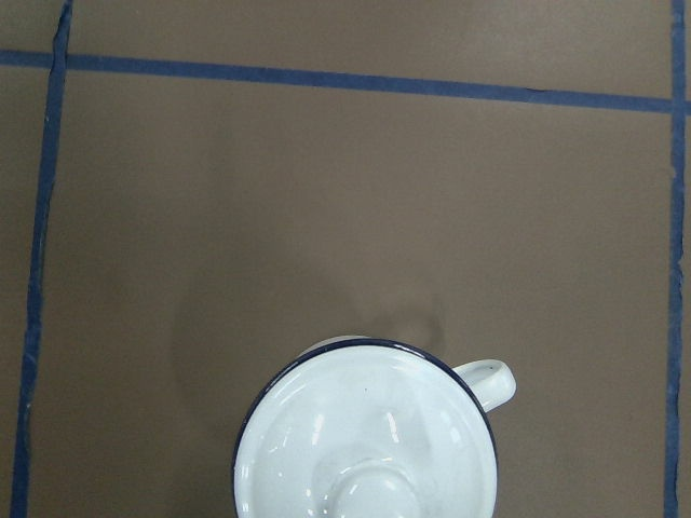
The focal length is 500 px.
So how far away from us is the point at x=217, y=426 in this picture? 30.6 cm.
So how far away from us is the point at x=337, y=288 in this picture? 31.5 cm.
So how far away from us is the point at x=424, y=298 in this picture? 31.8 cm.
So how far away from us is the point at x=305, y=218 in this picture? 31.6 cm.
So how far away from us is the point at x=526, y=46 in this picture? 33.0 cm.
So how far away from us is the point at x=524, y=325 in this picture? 32.0 cm.
